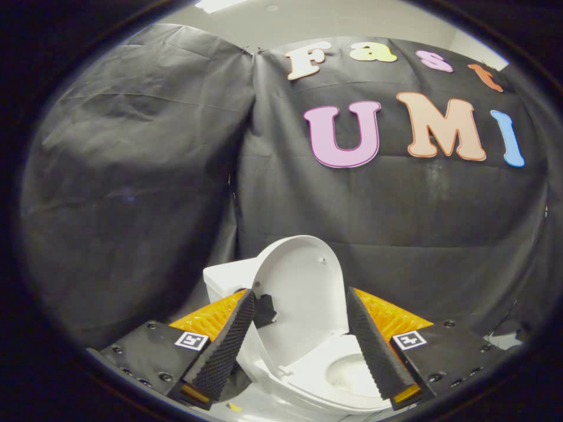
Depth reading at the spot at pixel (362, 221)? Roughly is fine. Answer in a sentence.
Looking through the camera, the spot at pixel (362, 221) is about 64 centimeters away.
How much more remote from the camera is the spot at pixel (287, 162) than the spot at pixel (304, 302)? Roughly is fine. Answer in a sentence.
The spot at pixel (287, 162) is more remote from the camera than the spot at pixel (304, 302) by 33 centimeters.
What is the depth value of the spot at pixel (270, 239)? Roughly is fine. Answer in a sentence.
The distance from the camera to the spot at pixel (270, 239) is 80 centimeters.
